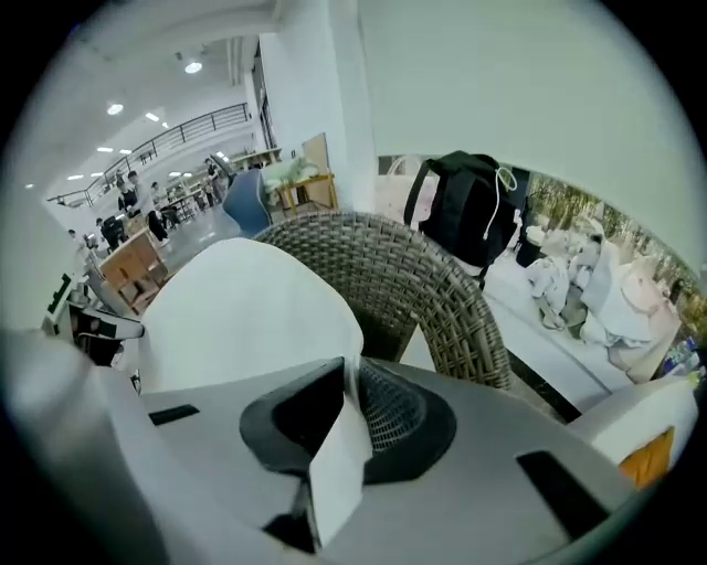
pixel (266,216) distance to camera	34.0 inches
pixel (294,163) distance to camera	33.8 inches
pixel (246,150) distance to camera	153.3 inches
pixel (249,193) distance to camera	31.9 inches
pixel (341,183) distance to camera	44.2 inches
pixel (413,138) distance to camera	27.0 inches
